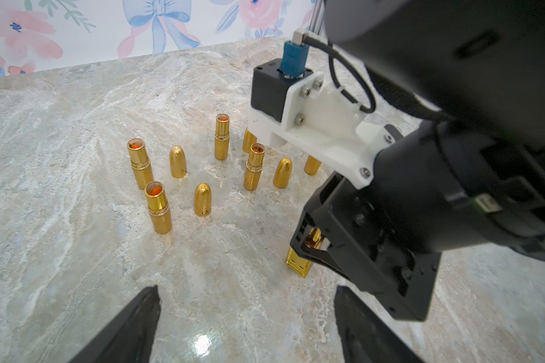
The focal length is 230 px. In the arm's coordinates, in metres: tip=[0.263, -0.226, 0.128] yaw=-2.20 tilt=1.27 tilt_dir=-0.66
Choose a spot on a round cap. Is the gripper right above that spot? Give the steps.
Round cap: pixel (202, 199)
Going straight down, the gripper lands at: (230, 352)
Gap right in the picture ≈ -0.036 m
Gap up in the picture ≈ 0.116 m
Picture right, in the arm's axes = (cos(yaw), sin(yaw)) = (cos(-2.20), sin(-2.20)) = (-0.589, -0.808)
Picture up, in the arm's axes = (-sin(yaw), cos(yaw)) = (0.808, -0.589)
Move = gap right × picture right + gap up × picture up = -0.036 × (-0.589, -0.808) + 0.116 × (0.808, -0.589) = (0.115, -0.039) m
New position = tip + move = (0.263, -0.226) + (0.115, -0.039) = (0.378, -0.265) m
Distance to move = √(0.115² + (-0.039)²) = 0.121 m
Lined up (within 0.02 m)? 0.121 ≥ 0.02, so no
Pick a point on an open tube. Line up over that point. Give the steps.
Open tube: pixel (158, 206)
Going straight down, the gripper lands at: (230, 352)
Gap right in the picture ≈ -0.072 m
Gap up in the picture ≈ 0.091 m
Picture right, in the arm's axes = (cos(yaw), sin(yaw)) = (cos(-2.20), sin(-2.20)) = (-0.589, -0.808)
Picture up, in the arm's axes = (-sin(yaw), cos(yaw)) = (0.808, -0.589)
Move = gap right × picture right + gap up × picture up = -0.072 × (-0.589, -0.808) + 0.091 × (0.808, -0.589) = (0.116, 0.005) m
New position = tip + move = (0.263, -0.226) + (0.116, 0.005) = (0.379, -0.221) m
Distance to move = √(0.116² + 0.005²) = 0.116 m
Lined up to begin with (within 0.02 m)? 0.116 ≥ 0.02, so no
